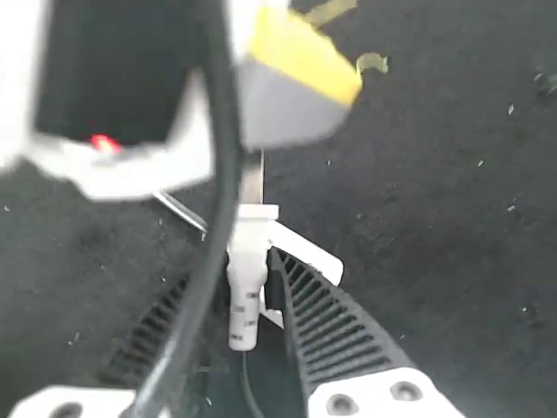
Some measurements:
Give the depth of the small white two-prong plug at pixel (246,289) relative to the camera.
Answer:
Depth: 11.7 centimetres.
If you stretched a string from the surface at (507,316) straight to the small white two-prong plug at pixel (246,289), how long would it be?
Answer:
Roughly 11.7 centimetres.
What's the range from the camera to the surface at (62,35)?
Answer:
6.1 centimetres from the camera.
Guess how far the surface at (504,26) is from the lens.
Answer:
I'd estimate 25.0 centimetres.
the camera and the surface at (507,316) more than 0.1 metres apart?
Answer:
Yes
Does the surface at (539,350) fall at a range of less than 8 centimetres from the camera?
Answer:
No
